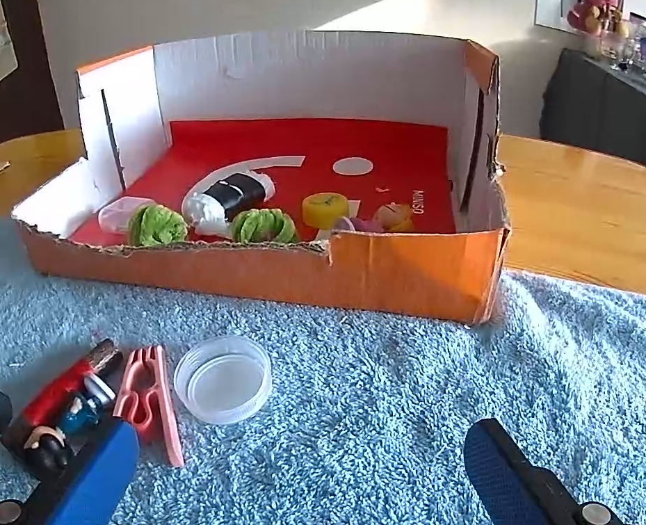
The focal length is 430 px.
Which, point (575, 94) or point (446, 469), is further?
point (575, 94)

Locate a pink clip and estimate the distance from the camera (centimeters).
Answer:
[149,399], 15.6 centimeters

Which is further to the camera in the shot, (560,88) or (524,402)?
(560,88)

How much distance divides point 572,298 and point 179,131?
35.5cm

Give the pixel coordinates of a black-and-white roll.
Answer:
(233, 197)

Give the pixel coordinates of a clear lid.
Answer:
(222, 378)

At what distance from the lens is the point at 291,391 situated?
0.172m

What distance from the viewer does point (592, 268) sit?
0.245 m

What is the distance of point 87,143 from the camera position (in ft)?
0.920

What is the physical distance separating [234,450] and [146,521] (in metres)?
0.044

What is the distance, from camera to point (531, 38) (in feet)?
3.486

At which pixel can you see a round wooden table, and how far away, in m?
[615,222], 0.297 m

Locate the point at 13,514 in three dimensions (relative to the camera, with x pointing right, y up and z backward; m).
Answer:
(-0.059, -0.047, -0.055)

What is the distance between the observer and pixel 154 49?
13.38 inches

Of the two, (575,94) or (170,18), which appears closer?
(575,94)

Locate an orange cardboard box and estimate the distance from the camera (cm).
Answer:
[407,277], 18.0 cm

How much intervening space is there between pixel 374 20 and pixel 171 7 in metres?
0.663

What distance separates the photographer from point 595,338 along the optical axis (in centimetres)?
18.9

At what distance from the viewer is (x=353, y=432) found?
154 mm

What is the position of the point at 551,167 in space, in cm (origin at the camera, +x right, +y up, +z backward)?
(22.5, 9.8, -37.4)

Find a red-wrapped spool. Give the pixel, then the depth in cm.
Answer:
(59, 396), 15.3 cm

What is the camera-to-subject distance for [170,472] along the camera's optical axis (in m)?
0.140

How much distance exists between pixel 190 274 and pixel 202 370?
52 millimetres
